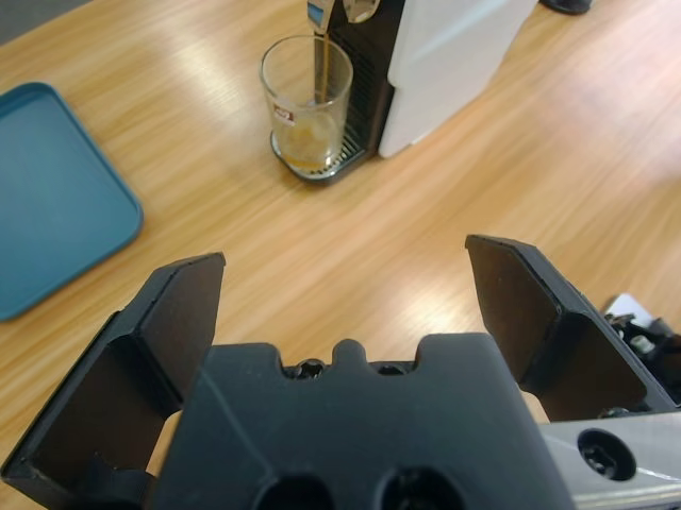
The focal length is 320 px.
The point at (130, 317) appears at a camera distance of 0.078 m.
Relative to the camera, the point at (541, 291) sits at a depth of 0.082 m.
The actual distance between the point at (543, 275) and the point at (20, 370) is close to 0.381 m.
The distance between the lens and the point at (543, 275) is 0.085 m.
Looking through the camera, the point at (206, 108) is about 0.350 m away.
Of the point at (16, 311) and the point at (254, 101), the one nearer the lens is the point at (16, 311).
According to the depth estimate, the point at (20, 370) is 0.259 m from the camera.
